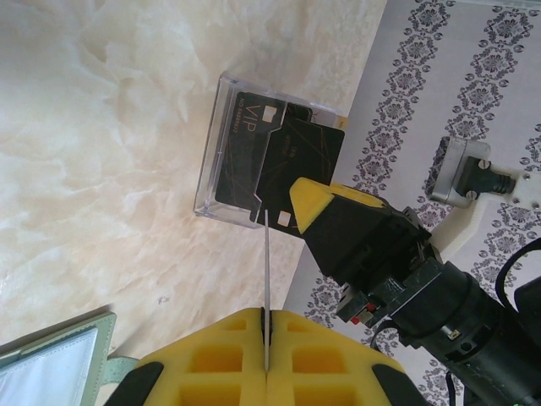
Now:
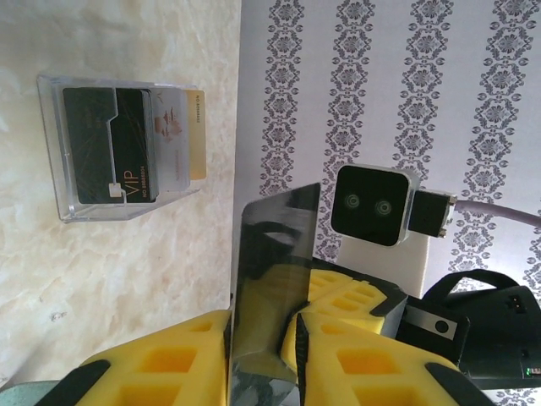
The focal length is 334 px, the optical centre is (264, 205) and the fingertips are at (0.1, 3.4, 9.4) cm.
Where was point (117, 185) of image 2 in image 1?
[255, 192]
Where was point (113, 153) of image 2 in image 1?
[263, 162]
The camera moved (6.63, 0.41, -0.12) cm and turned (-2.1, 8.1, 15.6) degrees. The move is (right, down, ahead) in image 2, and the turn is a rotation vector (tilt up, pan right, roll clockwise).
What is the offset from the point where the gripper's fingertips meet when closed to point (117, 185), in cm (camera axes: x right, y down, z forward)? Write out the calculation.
Same point in image 1: (255, 192)
Lens distortion: small
Corrected for the turn = (255, 192) rotated by (2.1, -8.1, -15.6) degrees = (203, 189)
Disparity in x = 203 − 117 = 86 px
Pixels from centre = 203 − 264 = -61 px
Depth = (focal length × move right − pixels from centre × move ahead) ÷ disparity = (334 × 6.63 − (-61) × (-0.12)) ÷ 86 = (2214.42 − 7.32) ÷ 86 = 2207.1 ÷ 86 = 25.7 cm
Right of the camera = (x − centre x) × depth ÷ focal length = (117 − 264) × 25.7 ÷ 334 = -11.3 cm
Down from the camera = (y − centre y) × depth ÷ focal length = (185 − 205) × 25.7 ÷ 334 = -1.5 cm
From the fingertips = (right, down, depth) − fingertips = (-11.3, -1.5, 25.7) − (0.1, 3.4, 9.4) = (-11.4, -4.9, 16.3) cm
Between the fingers? no
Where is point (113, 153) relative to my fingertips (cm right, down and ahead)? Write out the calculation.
Same point in image 1: (263, 162)
Lens distortion: small
Corrected for the turn = (263, 162) rotated by (2.1, -8.1, -15.6) degrees = (202, 157)
Disparity in x = 202 − 113 = 89 px
Pixels from centre = 202 − 264 = -62 px
Depth = (focal length × move right − pixels from centre × move ahead) ÷ disparity = (334 × 6.63 − (-62) × (-0.12)) ÷ 89 = (2214.42 − 7.44) ÷ 89 = 2206.98 ÷ 89 = 24.8 cm
Right of the camera = (x − centre x) × depth ÷ focal length = (113 − 264) × 24.8 ÷ 334 = -11.2 cm
Down from the camera = (y − centre y) × depth ÷ focal length = (153 − 205) × 24.8 ÷ 334 = -3.9 cm
From the fingertips = (right, down, depth) − fingertips = (-11.2, -3.9, 24.8) − (0.1, 3.4, 9.4) = (-11.3, -7.3, 15.4) cm
Between the fingers? no
